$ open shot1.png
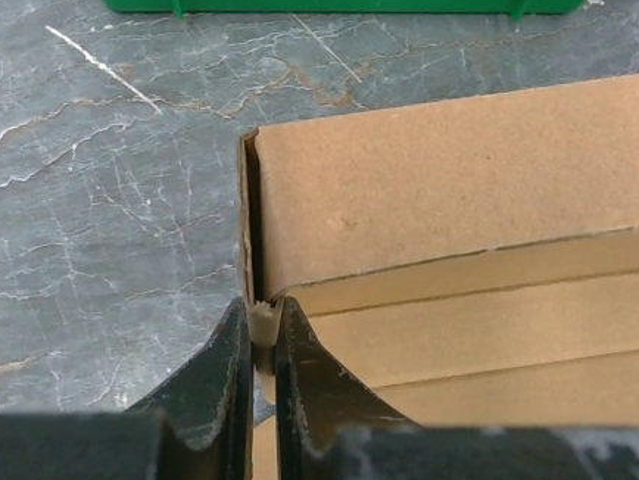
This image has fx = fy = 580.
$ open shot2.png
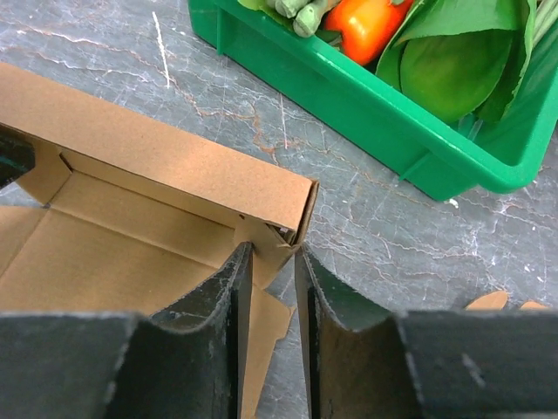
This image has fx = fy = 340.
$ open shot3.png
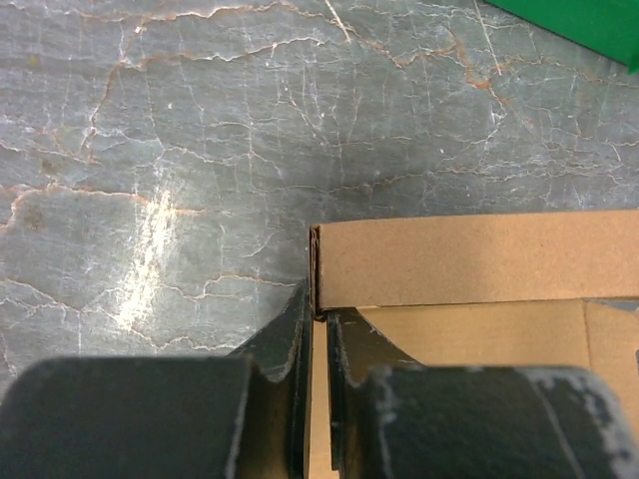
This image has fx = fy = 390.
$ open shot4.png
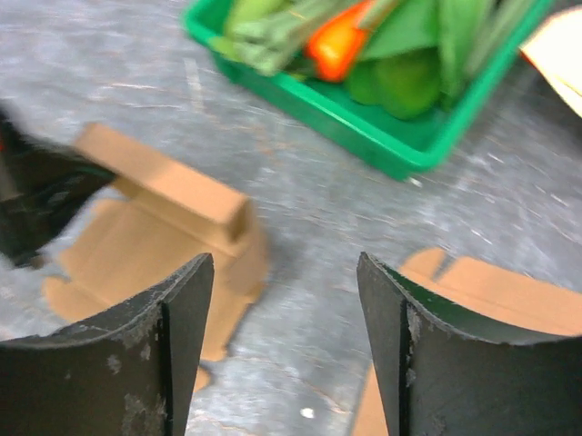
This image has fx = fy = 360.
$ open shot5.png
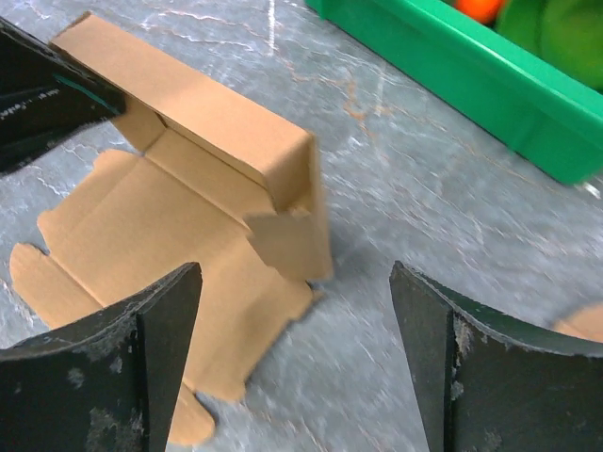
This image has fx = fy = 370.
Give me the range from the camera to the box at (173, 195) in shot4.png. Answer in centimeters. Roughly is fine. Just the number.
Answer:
22
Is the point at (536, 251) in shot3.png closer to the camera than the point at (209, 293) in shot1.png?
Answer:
Yes
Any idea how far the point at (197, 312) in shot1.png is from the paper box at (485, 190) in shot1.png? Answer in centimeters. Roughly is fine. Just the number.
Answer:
16
